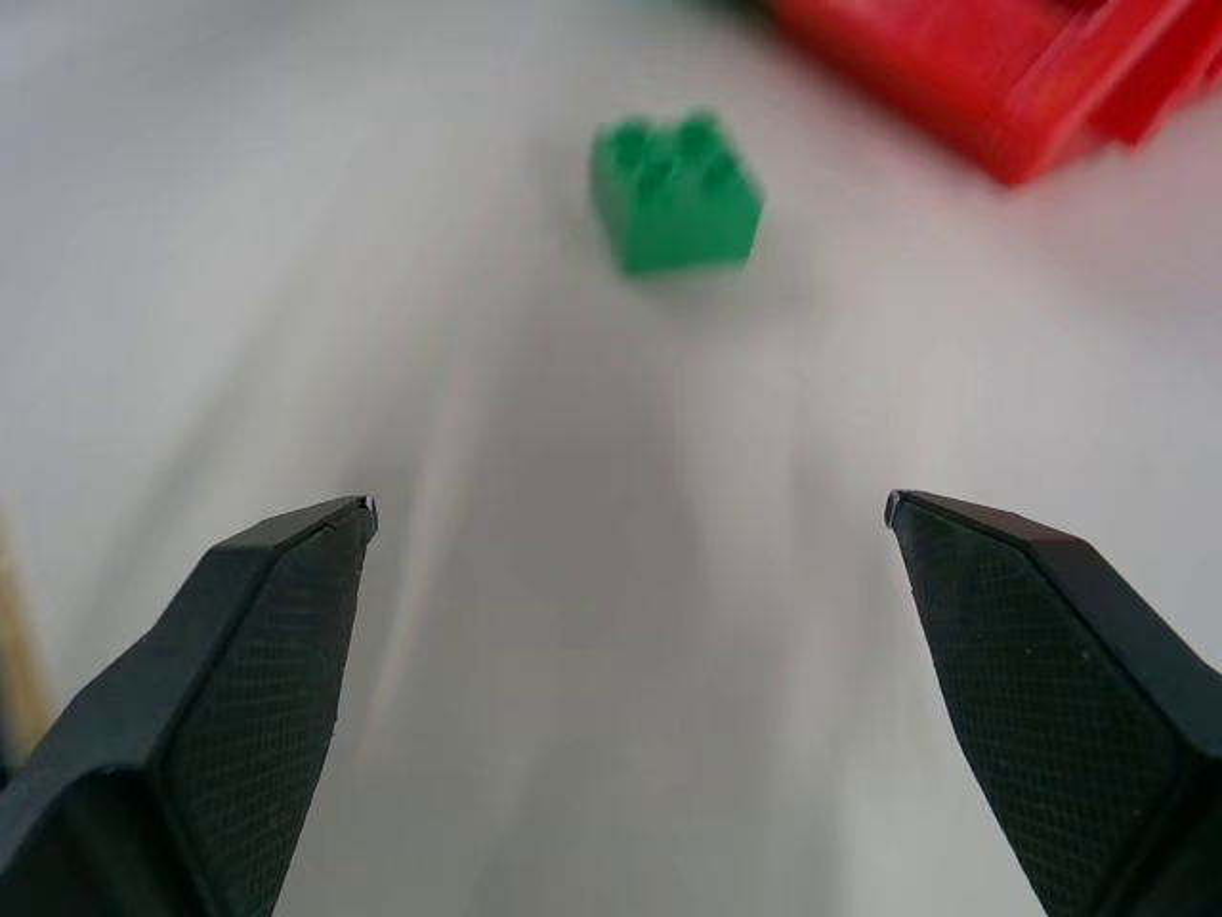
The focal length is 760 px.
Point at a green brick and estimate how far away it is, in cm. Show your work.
Position in the image: (676, 191)
Endpoints: (595, 201), (756, 184)
Span in pixels = sqrt((756 - 595)**2 + (201 - 184)**2) = 162 px
Actual span ~ 3.9 cm
Depth = focal length * actual span / span in pixels = 760 * 3.9 / 162 = 18.3 cm
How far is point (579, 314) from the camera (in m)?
0.17
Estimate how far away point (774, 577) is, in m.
0.13
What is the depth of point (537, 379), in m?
0.16
